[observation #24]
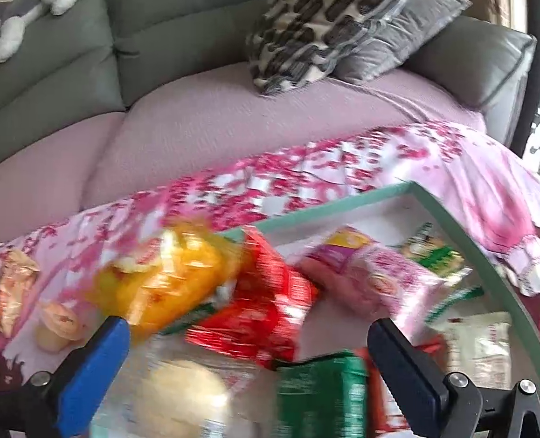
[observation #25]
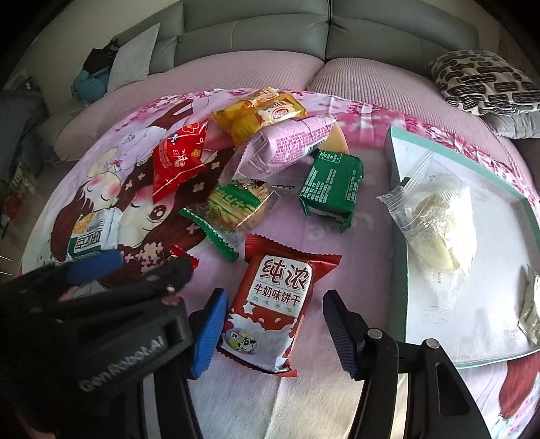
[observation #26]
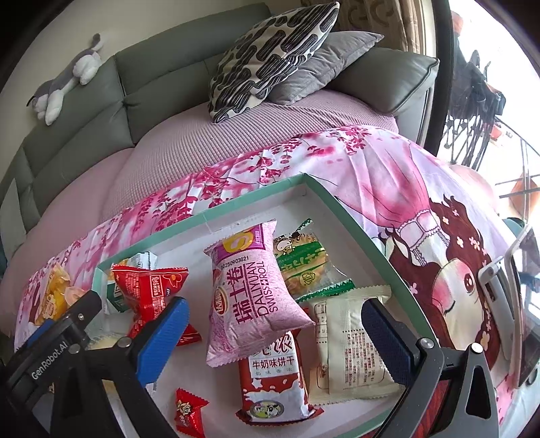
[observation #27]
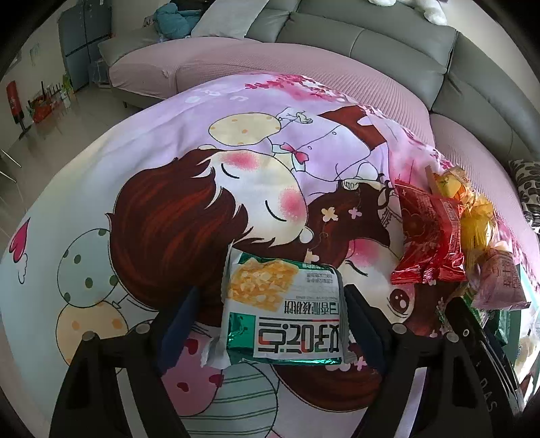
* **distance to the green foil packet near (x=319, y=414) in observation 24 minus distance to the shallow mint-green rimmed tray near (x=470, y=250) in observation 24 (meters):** -0.070
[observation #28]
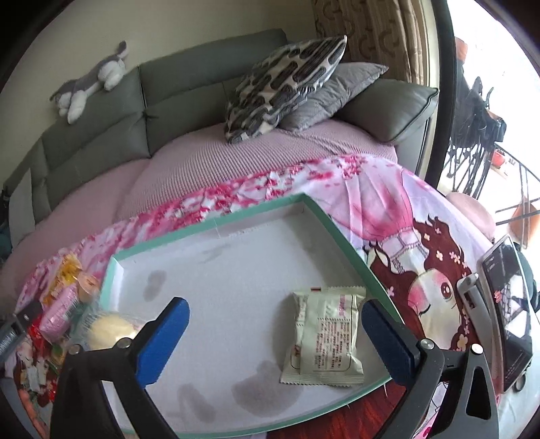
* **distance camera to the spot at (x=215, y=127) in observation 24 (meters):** 0.422
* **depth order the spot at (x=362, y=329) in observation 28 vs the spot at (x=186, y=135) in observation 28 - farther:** spot at (x=186, y=135) in observation 28
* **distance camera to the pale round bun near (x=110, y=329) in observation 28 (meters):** 0.133
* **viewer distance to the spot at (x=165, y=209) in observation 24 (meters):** 0.297
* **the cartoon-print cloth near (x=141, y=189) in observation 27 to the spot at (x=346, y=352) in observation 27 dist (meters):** 0.170
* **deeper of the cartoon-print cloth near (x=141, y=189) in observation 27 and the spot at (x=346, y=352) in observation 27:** cartoon-print cloth near (x=141, y=189) in observation 27
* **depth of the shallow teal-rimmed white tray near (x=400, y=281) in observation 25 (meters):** 0.111
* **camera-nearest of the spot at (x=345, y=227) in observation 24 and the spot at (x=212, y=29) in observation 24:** spot at (x=345, y=227) in observation 24
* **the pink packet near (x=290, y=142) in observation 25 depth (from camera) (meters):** 0.132
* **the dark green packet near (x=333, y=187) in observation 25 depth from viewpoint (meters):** 0.145
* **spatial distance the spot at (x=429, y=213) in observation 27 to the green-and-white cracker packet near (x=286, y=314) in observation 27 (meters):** 0.119
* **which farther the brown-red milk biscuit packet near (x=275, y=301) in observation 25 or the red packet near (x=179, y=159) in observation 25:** red packet
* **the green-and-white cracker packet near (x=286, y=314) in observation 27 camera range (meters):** 0.090
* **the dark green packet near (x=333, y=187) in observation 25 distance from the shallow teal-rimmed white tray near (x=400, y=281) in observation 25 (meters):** 0.081
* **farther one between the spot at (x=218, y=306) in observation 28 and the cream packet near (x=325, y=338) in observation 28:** spot at (x=218, y=306) in observation 28
